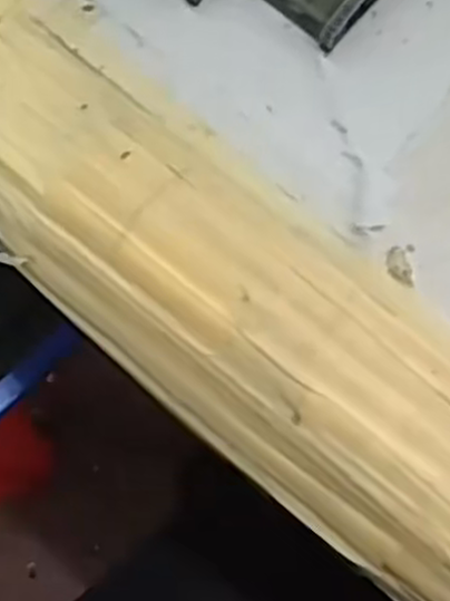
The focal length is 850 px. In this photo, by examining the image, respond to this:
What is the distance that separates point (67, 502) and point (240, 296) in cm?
77.5

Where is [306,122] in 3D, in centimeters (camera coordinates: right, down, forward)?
(2.8, -6.3, 31.9)

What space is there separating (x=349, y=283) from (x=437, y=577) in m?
0.099

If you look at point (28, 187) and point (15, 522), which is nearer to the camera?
point (28, 187)

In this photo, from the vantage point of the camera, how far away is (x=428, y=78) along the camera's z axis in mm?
332

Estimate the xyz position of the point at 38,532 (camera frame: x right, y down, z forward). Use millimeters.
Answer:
(-224, 279, 980)

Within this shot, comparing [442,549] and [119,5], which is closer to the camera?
[442,549]

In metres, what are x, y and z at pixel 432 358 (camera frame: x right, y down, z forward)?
(0.067, 0.020, 0.287)

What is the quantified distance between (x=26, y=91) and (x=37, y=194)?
0.039m

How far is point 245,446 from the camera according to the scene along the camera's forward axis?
284 millimetres

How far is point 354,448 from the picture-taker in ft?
0.898

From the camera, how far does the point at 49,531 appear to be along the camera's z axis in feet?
3.237

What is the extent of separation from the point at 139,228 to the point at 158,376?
5.1 cm

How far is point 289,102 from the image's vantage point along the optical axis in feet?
1.053

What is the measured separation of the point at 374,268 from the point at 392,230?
1.7cm

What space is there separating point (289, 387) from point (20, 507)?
0.782m

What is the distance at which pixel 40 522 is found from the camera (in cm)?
98.3

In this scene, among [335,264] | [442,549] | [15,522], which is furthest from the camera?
[15,522]

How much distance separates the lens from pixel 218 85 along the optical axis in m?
0.319

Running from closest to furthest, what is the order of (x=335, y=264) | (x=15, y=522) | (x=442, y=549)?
(x=442, y=549), (x=335, y=264), (x=15, y=522)

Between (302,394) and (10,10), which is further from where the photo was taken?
(10,10)

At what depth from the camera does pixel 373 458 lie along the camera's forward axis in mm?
273

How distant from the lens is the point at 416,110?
0.327m
